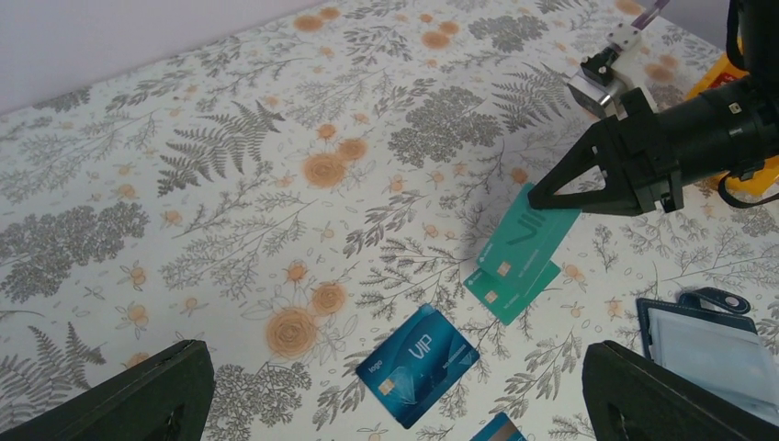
Which of the gripper's sides, right or left, faces the teal-green card seen at (528, 234) from the wrist camera's view?
Answer:
right
Which way should the camera turn, right or left, for the teal-green card seen at (528, 234) to still be visible after whatever is at the centre of the current view has left the frame?
Answer:
right
If your eyes travel up the frame, which of the teal-green card seen at (528, 234) or the blue VIP card seen at (425, 356) is the final one they meet?
Answer:
the teal-green card
